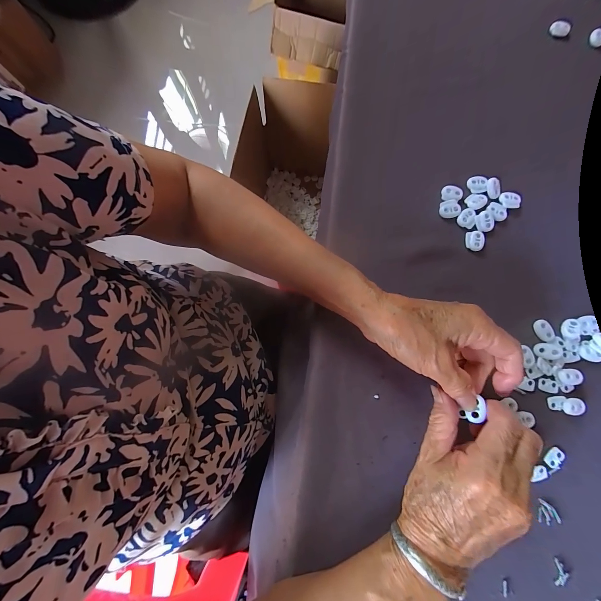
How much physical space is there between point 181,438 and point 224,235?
7.26 inches

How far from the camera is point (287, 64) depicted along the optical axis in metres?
0.820

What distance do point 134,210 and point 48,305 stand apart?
0.098m

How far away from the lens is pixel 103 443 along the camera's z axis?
0.174 metres

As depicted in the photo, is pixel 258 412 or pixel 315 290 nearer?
pixel 315 290

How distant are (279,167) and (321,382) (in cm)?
80.9

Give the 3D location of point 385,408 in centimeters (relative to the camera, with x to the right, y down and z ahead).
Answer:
(8.4, 10.7, 27.4)

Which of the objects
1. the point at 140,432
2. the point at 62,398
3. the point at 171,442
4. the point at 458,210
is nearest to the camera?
the point at 62,398

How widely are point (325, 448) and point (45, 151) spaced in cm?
30.6

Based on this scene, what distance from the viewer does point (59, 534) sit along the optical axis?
0.510ft

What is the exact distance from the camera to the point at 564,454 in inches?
10.40

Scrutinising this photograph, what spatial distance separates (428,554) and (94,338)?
26.5 centimetres

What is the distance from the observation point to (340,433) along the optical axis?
0.899ft

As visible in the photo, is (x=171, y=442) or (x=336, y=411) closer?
(x=171, y=442)

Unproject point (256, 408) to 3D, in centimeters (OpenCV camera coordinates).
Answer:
(-5.0, 12.2, 31.5)

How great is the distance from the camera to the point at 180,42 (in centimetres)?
150.3

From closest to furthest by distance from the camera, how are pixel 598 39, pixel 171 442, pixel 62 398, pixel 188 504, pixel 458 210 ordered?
pixel 62 398 → pixel 171 442 → pixel 188 504 → pixel 458 210 → pixel 598 39

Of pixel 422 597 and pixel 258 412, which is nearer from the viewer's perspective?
pixel 422 597

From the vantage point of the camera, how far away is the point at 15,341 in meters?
0.133

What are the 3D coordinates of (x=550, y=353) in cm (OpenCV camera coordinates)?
(24.8, 5.2, 27.7)

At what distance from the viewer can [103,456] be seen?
0.569 feet

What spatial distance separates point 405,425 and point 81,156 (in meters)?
0.331

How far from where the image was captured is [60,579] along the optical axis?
159 millimetres
